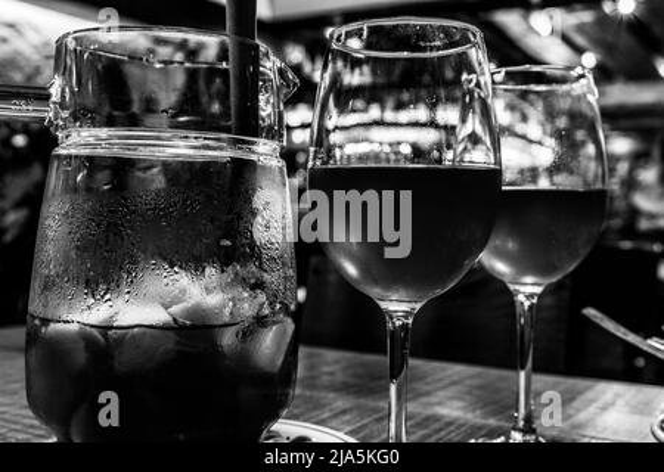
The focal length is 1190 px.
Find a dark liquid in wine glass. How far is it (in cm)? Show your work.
Location: (431, 229)
Edges: (325, 248), (496, 205)
Span in the image = √((496 - 325)² + (248 - 205)²) = 176 px
Actual span ≈ 7.8 cm
Depth = focal length × actual span / span in the image = 1190 × 7.8 / 176 = 52.7 cm
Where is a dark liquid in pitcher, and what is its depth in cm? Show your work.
Location: (160, 381)
Edges: (27, 381), (292, 378)
Span in the image = √((292 - 27)² + (381 - 378)²) = 265 px
Actual span ≈ 10.7 cm
Depth = focal length × actual span / span in the image = 1190 × 10.7 / 265 = 48.0 cm
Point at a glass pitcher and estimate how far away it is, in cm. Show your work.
Location: (161, 241)
Edges: (161, 438), (164, 28)
Span in the image = √((164 - 161)² + (438 - 28)²) = 410 px
Actual span ≈ 16.7 cm
Depth = focal length × actual span / span in the image = 1190 × 16.7 / 410 = 48.5 cm
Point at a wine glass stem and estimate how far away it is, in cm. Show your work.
Location: (524, 366)
Edges: (523, 440), (526, 292)
Span in the image = √((526 - 523)² + (440 - 292)²) = 148 px
Actual span ≈ 8.0 cm
Depth = focal length × actual span / span in the image = 1190 × 8.0 / 148 = 64.3 cm
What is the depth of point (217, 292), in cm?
48.1
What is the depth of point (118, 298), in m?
0.475
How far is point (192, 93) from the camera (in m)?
0.492
